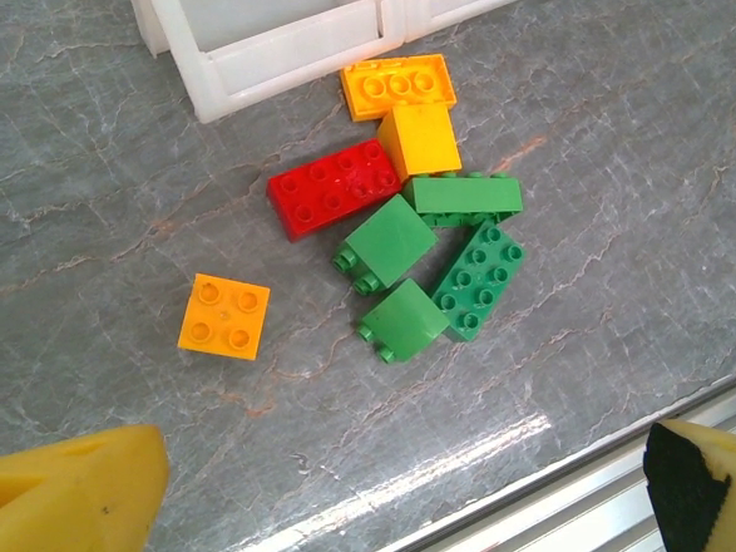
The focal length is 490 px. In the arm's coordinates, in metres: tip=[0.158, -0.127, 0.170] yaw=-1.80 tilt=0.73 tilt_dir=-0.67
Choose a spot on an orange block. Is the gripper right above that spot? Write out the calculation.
Orange block: pixel (223, 319)
Going straight down, the gripper lands at: (289, 396)
Error right in the picture ≈ -0.033 m
Error up in the picture ≈ 0.034 m
Picture right, in the arm's axes = (cos(yaw), sin(yaw)) = (cos(-1.80), sin(-1.80)) = (-0.227, -0.974)
Picture up, in the arm's axes = (-sin(yaw), cos(yaw)) = (0.974, -0.227)
Move = error right * picture right + error up * picture up = -0.033 * (-0.227, -0.974) + 0.034 * (0.974, -0.227) = (0.041, 0.024) m
Target = tip + move = (0.158, -0.127) + (0.041, 0.024) = (0.199, -0.103) m
Distance to move = sqrt(0.041^2 + 0.024^2) = 0.048 m
Lined up (within 0.02 m)? 0.048 >= 0.02, so no
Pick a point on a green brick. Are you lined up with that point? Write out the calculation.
Green brick: pixel (394, 238)
Going straight down, the gripper lands at: (289, 396)
Error right in the picture ≈ 0.045 m
Error up in the picture ≈ 0.076 m
Picture right, in the arm's axes = (cos(yaw), sin(yaw)) = (cos(-1.80), sin(-1.80)) = (-0.227, -0.974)
Picture up, in the arm's axes = (-sin(yaw), cos(yaw)) = (0.974, -0.227)
Move = error right * picture right + error up * picture up = 0.045 * (-0.227, -0.974) + 0.076 * (0.974, -0.227) = (0.064, -0.061) m
Target = tip + move = (0.158, -0.127) + (0.064, -0.061) = (0.222, -0.188) m
Distance to move = sqrt(0.064^2 + (-0.061)^2) = 0.088 m
Lined up (within 0.02 m)? 0.088 >= 0.02, so no
